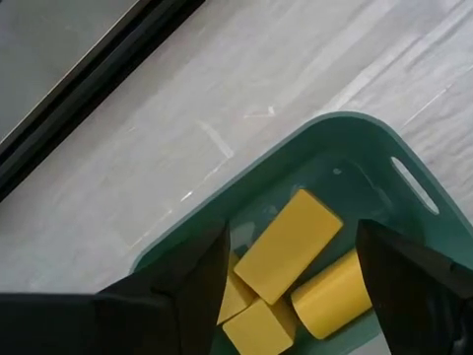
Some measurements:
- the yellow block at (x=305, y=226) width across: 1.1 inches.
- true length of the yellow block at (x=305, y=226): 2.4 inches.
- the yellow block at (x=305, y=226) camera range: 6.7 inches.
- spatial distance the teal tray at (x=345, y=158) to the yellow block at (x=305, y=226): 2.1 inches.
